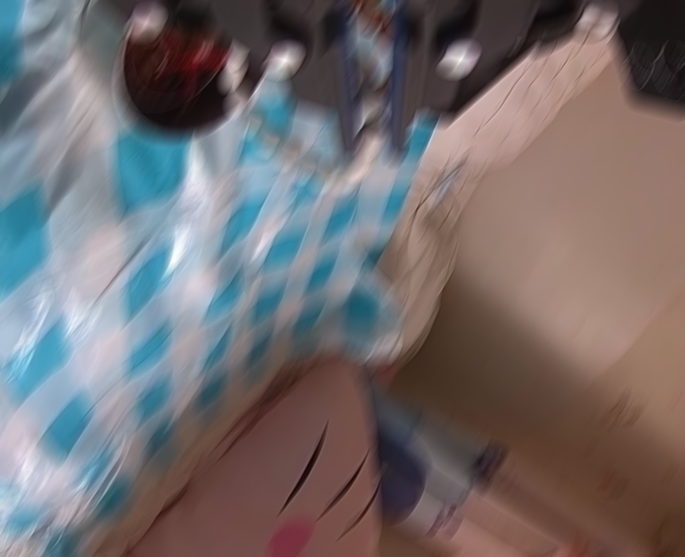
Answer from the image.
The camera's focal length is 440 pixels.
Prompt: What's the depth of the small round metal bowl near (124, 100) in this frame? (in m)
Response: 0.165

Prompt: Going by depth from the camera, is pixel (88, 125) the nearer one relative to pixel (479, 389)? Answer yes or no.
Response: Yes.

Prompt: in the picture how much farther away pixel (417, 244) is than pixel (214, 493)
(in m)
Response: 0.123

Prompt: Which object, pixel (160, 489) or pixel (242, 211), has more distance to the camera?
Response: pixel (160, 489)

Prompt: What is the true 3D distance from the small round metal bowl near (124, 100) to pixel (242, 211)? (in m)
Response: 0.228

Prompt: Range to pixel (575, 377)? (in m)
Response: 1.051

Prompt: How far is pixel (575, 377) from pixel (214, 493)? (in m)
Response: 0.929

